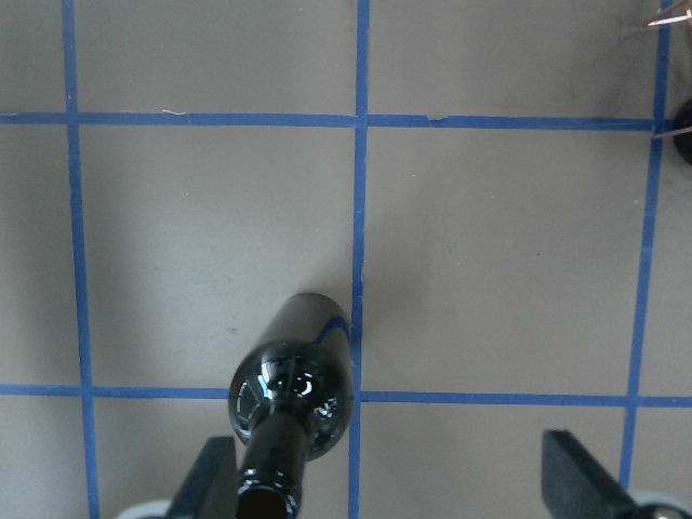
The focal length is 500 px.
camera range gap the spot at (154, 196) over the spot at (332, 394)	0.150 m
sensor-to-spot at (476, 165) distance	0.414 m
the spot at (154, 101) observed depth	0.412 m
the spot at (154, 196) → the spot at (356, 65) length	0.201 m
camera-to-spot at (539, 177) distance	0.415 m
the spot at (356, 65) camera depth	0.405 m
spatial distance the spot at (332, 394) to the spot at (476, 165)	0.236 m
